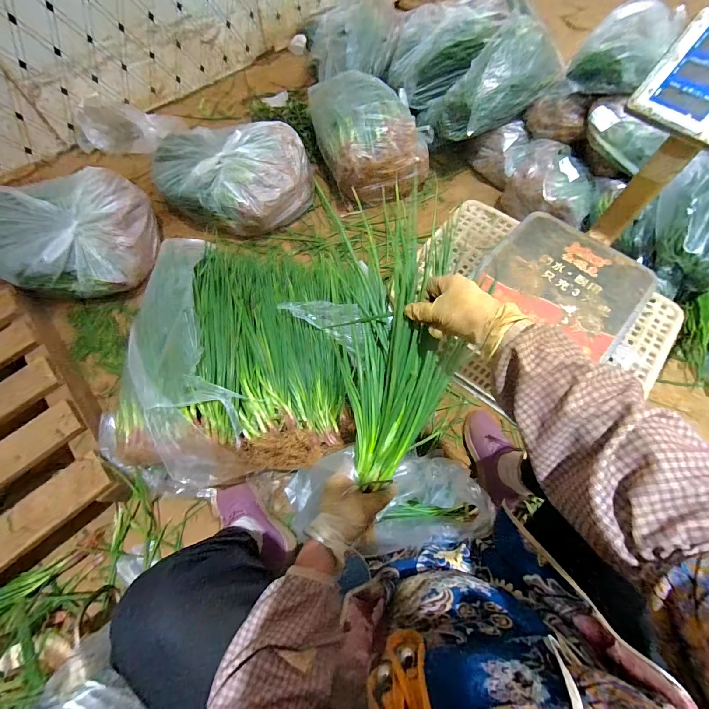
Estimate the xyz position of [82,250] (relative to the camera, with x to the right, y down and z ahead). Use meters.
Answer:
(-0.711, -0.272, 0.860)

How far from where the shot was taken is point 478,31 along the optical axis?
3.412ft

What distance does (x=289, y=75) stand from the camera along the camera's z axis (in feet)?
4.499

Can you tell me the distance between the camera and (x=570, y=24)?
5.665 ft

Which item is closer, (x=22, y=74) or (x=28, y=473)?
(x=28, y=473)

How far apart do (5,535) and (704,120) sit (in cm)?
145.7

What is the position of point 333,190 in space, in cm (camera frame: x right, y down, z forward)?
(-7.4, -57.5, 115.3)

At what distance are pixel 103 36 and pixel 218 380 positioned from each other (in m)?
1.362

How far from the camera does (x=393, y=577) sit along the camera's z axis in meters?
0.449

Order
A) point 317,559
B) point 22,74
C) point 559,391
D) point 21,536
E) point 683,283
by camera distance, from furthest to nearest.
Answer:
point 22,74 → point 683,283 → point 21,536 → point 317,559 → point 559,391

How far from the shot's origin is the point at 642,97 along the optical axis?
567mm

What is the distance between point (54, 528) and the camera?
678 millimetres

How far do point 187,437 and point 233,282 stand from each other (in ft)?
0.992

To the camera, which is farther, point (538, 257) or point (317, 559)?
point (538, 257)

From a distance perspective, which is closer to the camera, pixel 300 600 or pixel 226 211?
pixel 300 600

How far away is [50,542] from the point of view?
0.710 metres

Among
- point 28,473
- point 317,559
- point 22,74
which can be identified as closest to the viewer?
point 317,559

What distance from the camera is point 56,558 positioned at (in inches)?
27.42

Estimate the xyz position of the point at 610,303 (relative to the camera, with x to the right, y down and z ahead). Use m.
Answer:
(0.506, -0.101, 0.650)

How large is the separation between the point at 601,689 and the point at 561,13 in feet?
8.830

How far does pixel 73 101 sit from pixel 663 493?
5.942ft

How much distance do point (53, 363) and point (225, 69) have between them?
4.508 ft

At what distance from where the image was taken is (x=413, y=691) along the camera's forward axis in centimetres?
23.6
